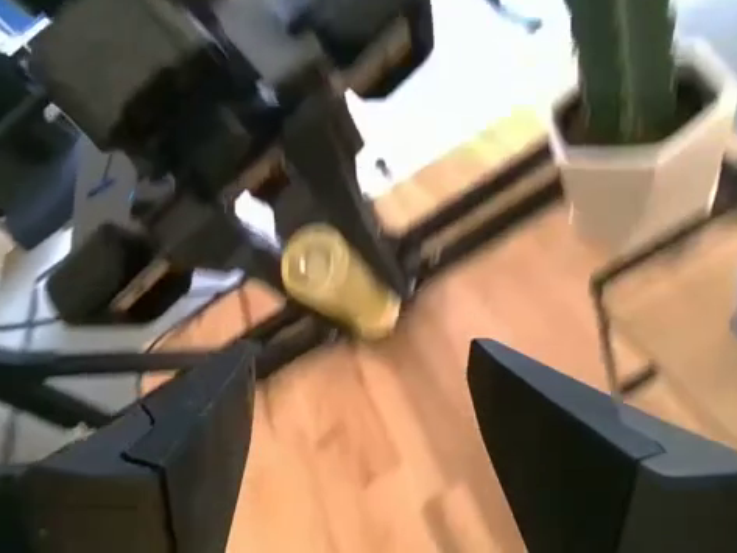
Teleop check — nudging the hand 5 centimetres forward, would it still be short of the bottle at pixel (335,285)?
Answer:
yes
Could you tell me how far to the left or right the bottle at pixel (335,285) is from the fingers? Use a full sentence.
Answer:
Measured left/right from the fingertips, the bottle at pixel (335,285) sits 0.5 centimetres left.
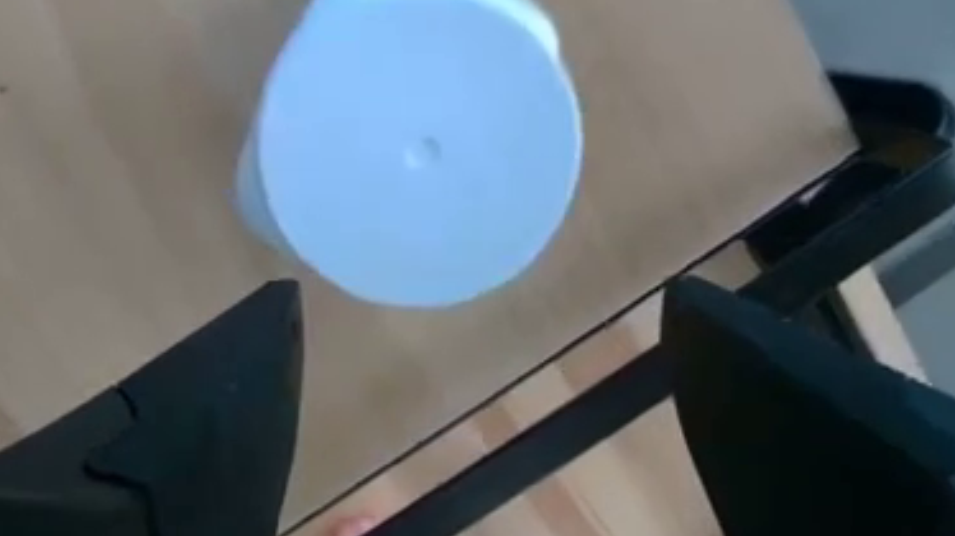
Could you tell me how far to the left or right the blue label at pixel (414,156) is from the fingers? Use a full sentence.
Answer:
Measured left/right from the fingertips, the blue label at pixel (414,156) sits 1.1 centimetres left.
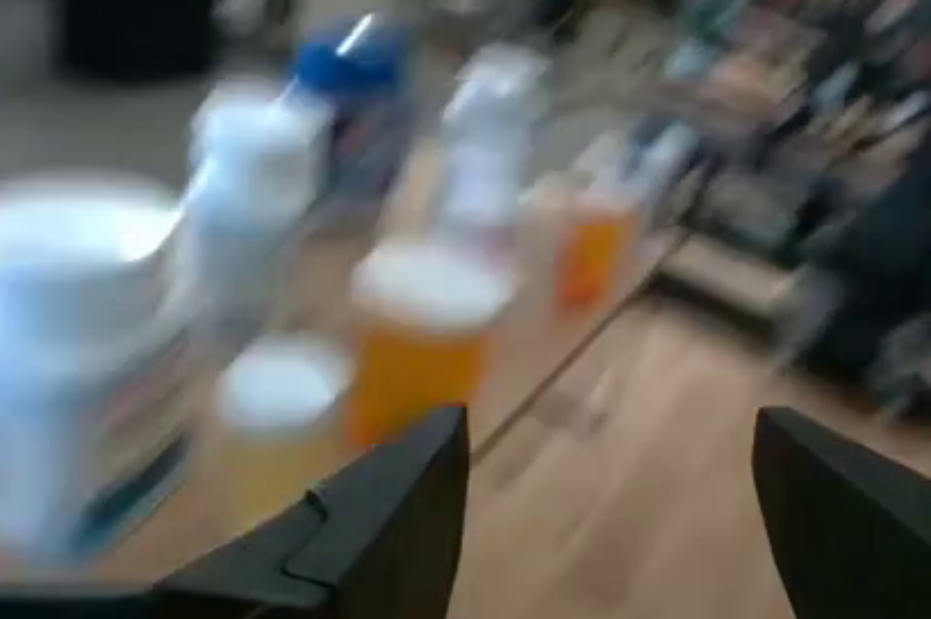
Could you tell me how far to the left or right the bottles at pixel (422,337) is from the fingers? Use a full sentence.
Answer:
Measured left/right from the fingertips, the bottles at pixel (422,337) sits 4.9 centimetres left.
